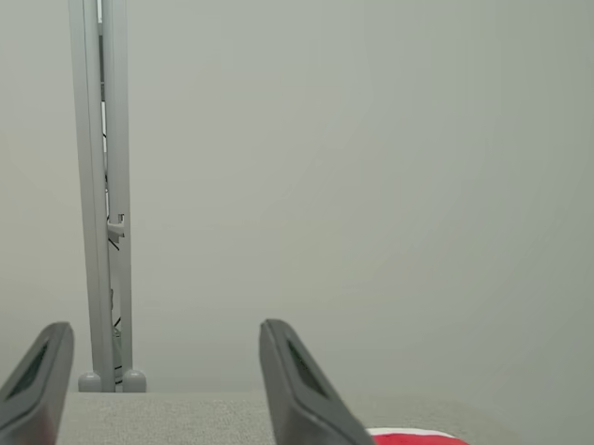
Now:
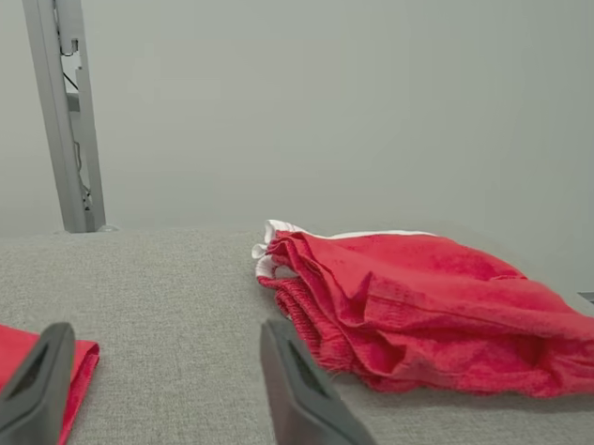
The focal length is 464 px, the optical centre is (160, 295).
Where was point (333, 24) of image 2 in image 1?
[347, 210]
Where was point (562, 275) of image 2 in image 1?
[580, 441]
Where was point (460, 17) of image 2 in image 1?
[460, 208]
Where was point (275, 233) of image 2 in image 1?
hidden
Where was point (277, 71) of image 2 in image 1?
[296, 245]
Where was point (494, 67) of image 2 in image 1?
[494, 249]
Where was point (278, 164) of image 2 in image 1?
[296, 324]
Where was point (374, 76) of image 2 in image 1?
[385, 253]
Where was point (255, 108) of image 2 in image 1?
[276, 274]
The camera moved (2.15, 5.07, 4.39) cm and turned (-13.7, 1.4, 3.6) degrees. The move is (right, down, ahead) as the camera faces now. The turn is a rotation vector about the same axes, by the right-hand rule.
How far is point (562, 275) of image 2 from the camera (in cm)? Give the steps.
Match in image 1: (580, 441)
Lens distortion: too large to triangulate
Depth by eye ≈ 80.2 cm
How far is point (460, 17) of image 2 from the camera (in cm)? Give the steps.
Match in image 1: (460, 208)
Lens distortion: too large to triangulate
Depth by eye ≈ 58.7 cm
